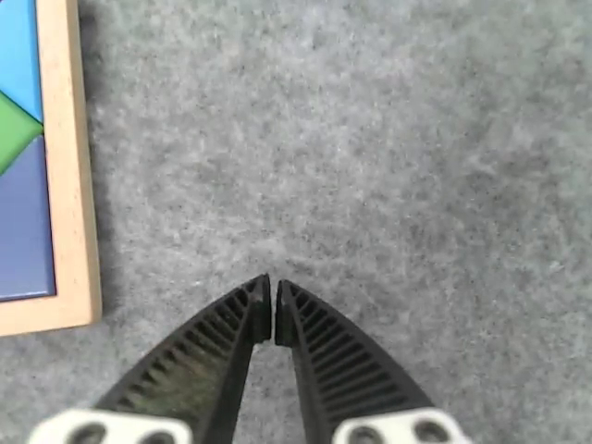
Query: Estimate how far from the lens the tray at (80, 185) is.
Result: The camera is 128 mm from the tray at (80, 185).
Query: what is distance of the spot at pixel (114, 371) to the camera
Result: 133 mm.
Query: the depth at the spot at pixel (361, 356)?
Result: 95 mm from the camera.
